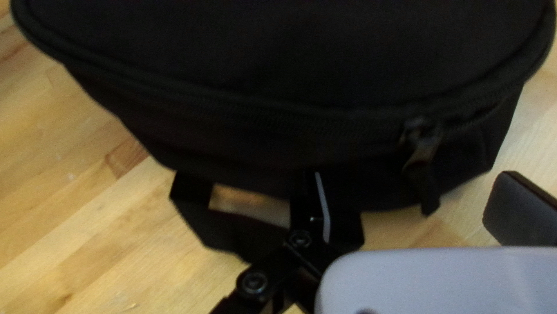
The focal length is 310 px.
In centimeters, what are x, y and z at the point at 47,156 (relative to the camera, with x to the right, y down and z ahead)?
(-19.1, -0.5, 25.3)

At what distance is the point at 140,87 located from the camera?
126 mm

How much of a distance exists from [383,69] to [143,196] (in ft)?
0.599

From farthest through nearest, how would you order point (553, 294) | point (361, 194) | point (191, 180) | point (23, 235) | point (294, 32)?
point (23, 235), point (191, 180), point (361, 194), point (294, 32), point (553, 294)

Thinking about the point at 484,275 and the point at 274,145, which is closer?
the point at 484,275

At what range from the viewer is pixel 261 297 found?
0.297 ft

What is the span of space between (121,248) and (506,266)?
0.208 metres

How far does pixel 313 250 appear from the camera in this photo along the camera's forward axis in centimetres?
10.0

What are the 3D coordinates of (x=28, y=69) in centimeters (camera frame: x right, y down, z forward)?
(-25.4, -9.5, 31.1)

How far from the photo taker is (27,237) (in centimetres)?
22.2

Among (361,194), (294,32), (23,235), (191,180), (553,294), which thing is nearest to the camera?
(553,294)

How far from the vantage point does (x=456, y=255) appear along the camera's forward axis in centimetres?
7.8

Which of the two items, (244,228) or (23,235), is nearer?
(244,228)

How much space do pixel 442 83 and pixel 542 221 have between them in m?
0.067

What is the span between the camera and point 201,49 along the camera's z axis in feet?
0.394

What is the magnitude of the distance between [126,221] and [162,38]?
0.141 metres

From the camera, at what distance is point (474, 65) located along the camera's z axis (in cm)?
11.4

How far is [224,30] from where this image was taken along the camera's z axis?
11.8 cm

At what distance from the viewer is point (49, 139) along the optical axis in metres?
0.261

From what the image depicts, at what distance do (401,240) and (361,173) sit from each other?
0.053 meters

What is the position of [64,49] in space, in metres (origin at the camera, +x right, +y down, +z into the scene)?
(-0.093, -0.050, 0.133)

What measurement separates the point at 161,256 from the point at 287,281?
128 mm

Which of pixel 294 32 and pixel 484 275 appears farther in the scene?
pixel 294 32
